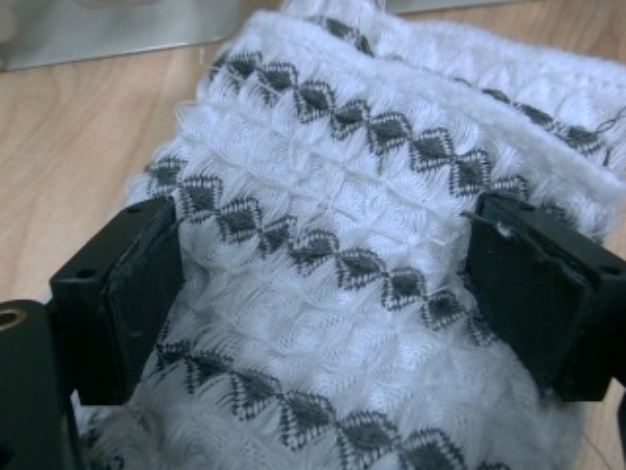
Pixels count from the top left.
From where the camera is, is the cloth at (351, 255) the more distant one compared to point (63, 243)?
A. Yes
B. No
B. No
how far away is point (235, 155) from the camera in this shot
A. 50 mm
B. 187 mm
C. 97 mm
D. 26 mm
C. 97 mm
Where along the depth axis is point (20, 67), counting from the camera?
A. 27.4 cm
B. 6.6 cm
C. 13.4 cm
C. 13.4 cm
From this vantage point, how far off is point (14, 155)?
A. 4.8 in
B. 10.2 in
A. 4.8 in
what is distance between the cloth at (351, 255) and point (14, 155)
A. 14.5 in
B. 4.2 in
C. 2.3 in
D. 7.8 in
B. 4.2 in
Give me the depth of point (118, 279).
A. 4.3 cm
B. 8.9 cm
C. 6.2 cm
C. 6.2 cm
